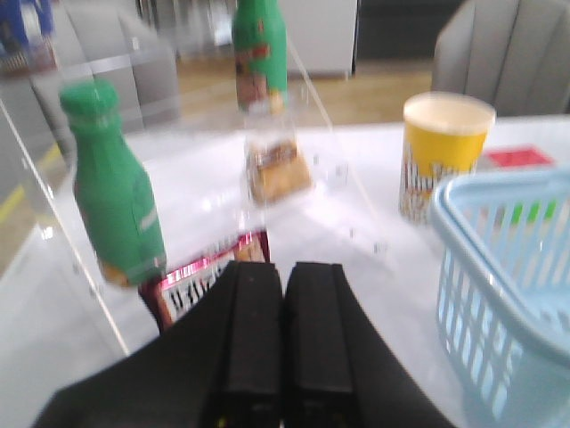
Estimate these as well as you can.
Compute the depth of the basket in camera coordinates. I need it in inches. Return JSON.
=> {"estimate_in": 18.4}
Estimate depth: the green bottle at (111, 189). I need it in inches. Return JSON.
=> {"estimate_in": 14.7}
How long is the green bottle at (111, 189) physically in inches? Return JSON.
=> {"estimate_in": 7.5}
